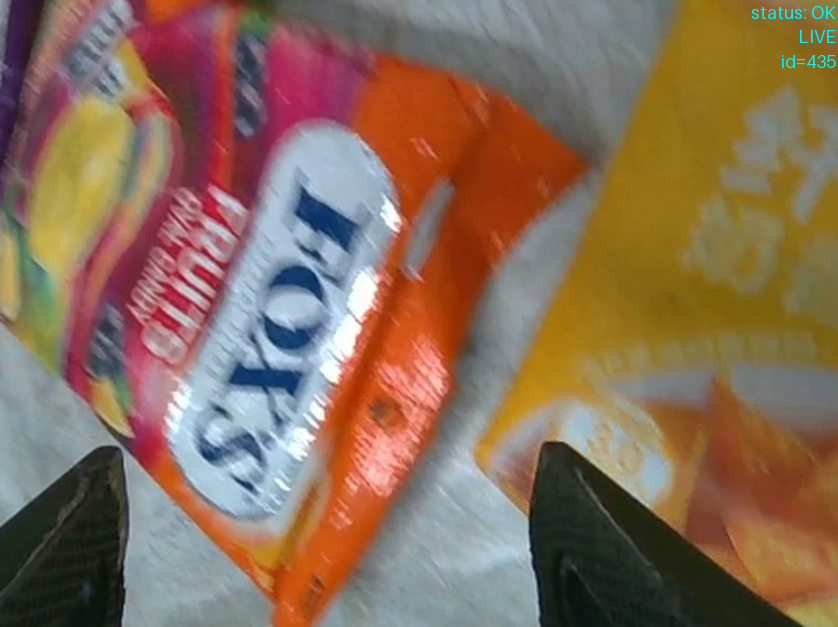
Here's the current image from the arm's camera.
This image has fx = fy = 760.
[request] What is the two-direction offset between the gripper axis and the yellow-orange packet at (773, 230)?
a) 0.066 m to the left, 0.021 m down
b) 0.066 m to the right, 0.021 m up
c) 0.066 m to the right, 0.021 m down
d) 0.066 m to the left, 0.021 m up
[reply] b
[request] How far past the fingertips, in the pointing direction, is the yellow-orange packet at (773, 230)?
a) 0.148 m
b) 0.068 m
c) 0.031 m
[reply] c
